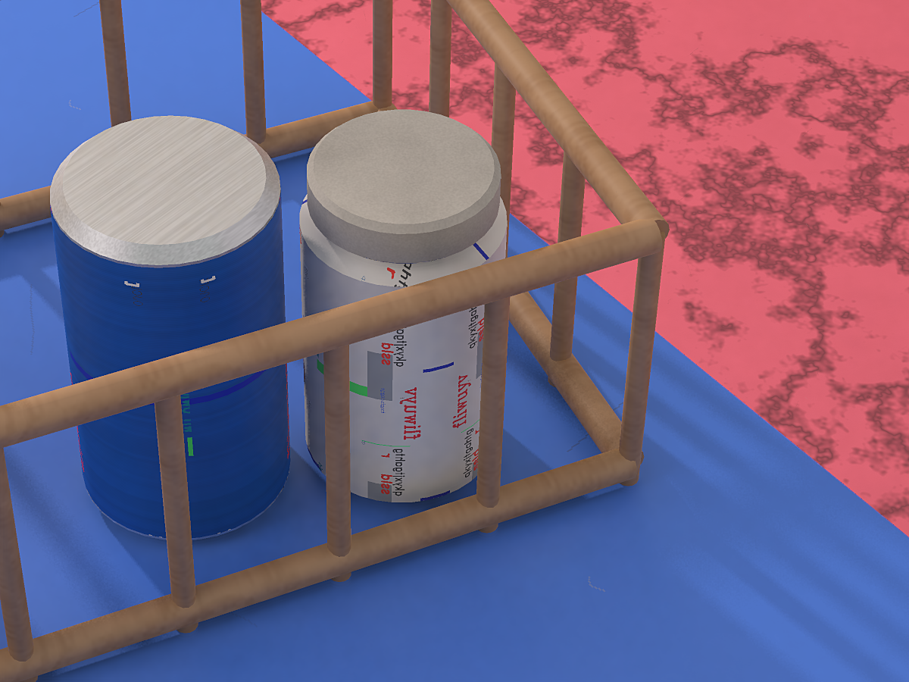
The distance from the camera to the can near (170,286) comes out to 66.8 cm.
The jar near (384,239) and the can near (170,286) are 6.2 cm apart.
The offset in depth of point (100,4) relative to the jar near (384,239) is 12.5 cm.
